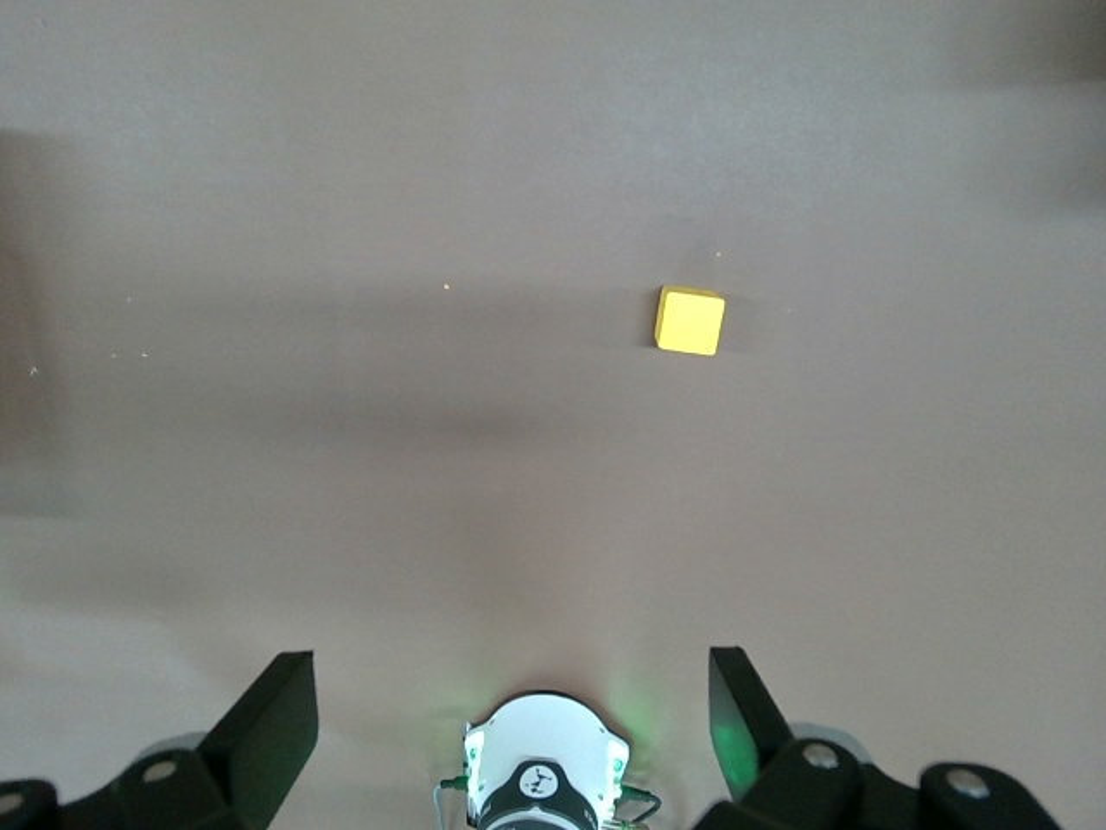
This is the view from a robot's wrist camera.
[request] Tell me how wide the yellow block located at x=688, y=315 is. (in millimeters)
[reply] Around 52 millimeters.
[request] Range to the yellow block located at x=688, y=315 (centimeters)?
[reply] Around 56.2 centimeters.
